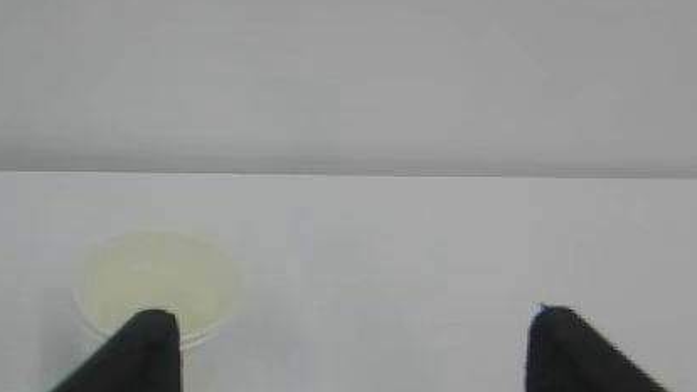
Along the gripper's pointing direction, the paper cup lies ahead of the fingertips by 23.2 centimetres.
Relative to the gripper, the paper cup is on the left.
